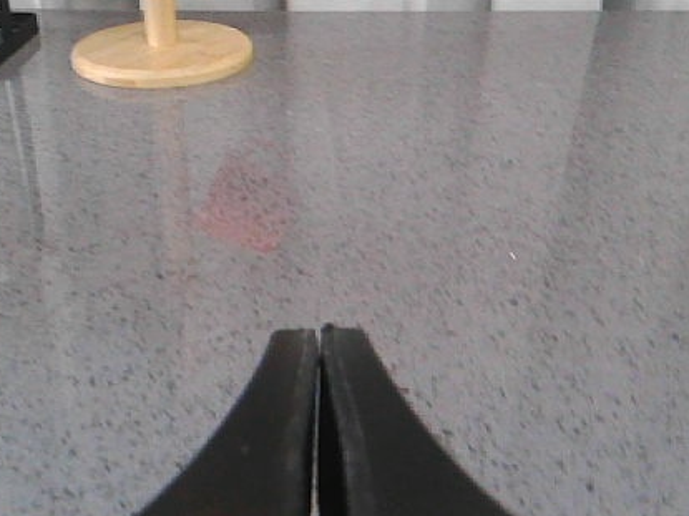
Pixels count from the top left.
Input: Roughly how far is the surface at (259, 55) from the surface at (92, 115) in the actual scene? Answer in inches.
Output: Approximately 6.0 inches.
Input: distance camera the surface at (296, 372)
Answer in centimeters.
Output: Approximately 9.9 centimeters.
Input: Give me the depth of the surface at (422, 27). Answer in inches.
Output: Approximately 26.3 inches.
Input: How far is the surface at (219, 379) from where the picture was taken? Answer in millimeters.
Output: Approximately 291 millimeters.
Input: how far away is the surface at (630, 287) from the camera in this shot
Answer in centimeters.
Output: Approximately 34.7 centimeters.
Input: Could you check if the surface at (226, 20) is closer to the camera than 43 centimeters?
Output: No.
